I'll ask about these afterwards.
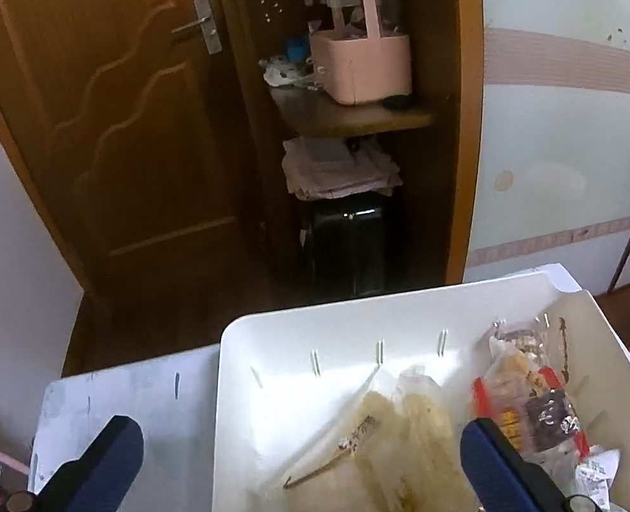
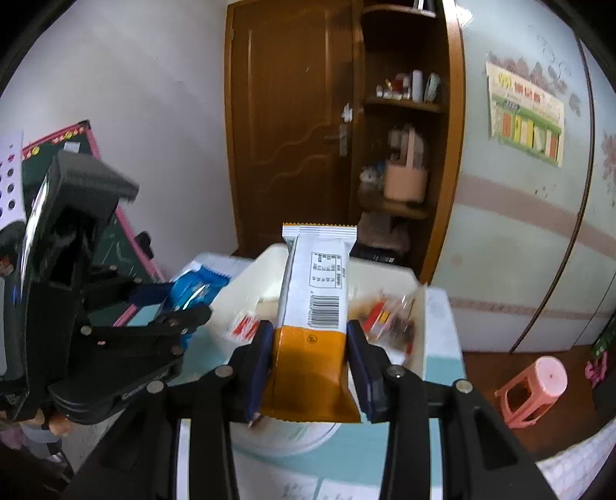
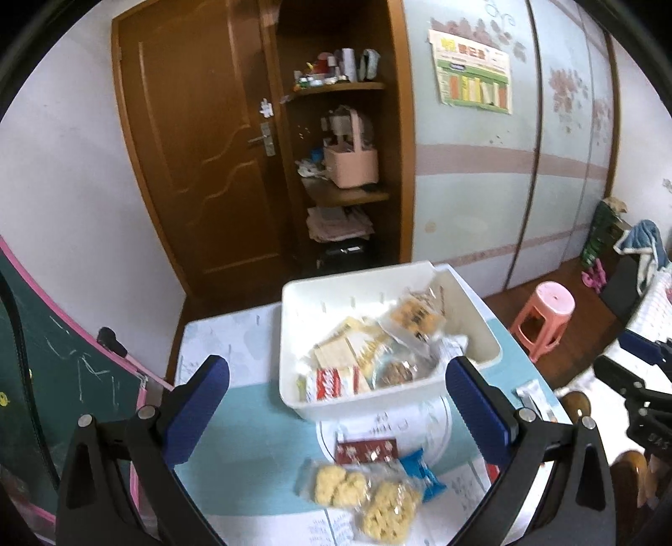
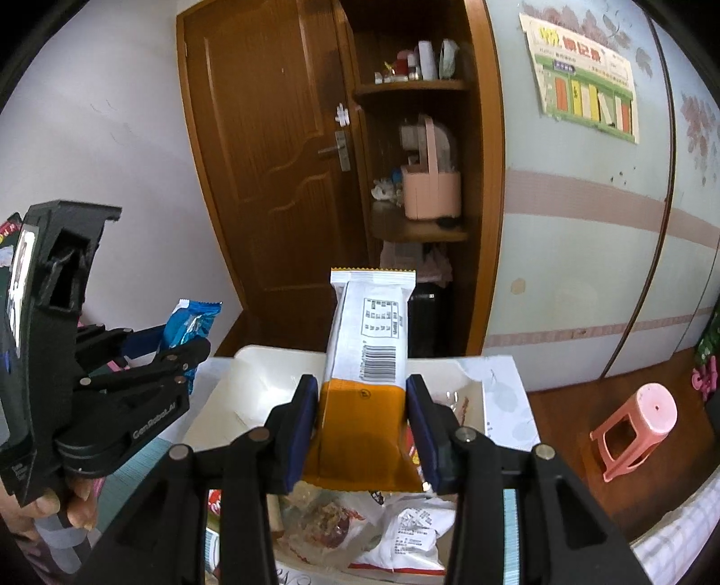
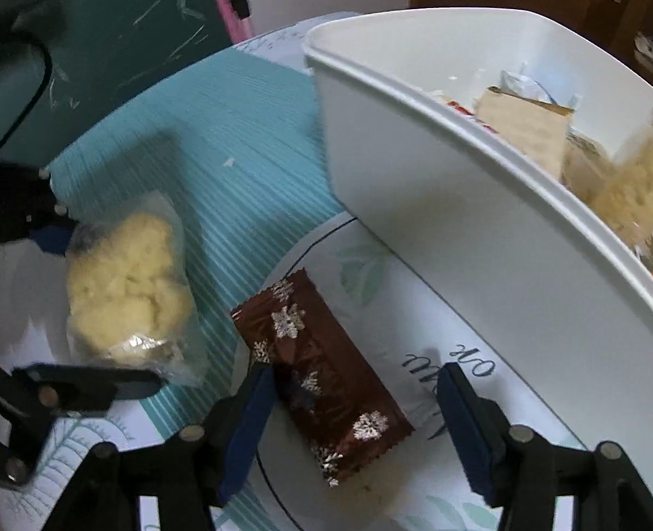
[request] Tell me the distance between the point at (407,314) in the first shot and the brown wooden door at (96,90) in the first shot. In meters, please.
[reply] 1.218
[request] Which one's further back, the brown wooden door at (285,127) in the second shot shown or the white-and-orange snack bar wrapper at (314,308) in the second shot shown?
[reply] brown wooden door
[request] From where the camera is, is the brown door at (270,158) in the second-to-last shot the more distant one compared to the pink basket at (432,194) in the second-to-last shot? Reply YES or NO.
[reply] YES.
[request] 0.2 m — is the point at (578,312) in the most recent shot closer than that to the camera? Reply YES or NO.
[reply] YES.
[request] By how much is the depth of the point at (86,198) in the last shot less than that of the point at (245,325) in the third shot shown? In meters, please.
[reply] 0.336
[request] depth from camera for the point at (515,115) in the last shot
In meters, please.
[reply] 0.143
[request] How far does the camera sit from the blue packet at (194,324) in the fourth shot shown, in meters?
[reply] 0.180
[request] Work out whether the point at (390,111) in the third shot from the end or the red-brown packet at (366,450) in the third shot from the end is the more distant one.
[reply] point at (390,111) in the third shot from the end
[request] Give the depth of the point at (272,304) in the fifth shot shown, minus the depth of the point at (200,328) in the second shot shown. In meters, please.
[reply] -0.275
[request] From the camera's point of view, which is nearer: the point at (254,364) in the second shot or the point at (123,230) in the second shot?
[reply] point at (254,364) in the second shot
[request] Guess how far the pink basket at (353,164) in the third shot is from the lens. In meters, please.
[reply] 0.913
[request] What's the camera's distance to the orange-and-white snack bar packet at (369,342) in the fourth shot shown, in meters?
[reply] 0.122
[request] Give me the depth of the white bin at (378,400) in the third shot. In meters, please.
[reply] 0.313
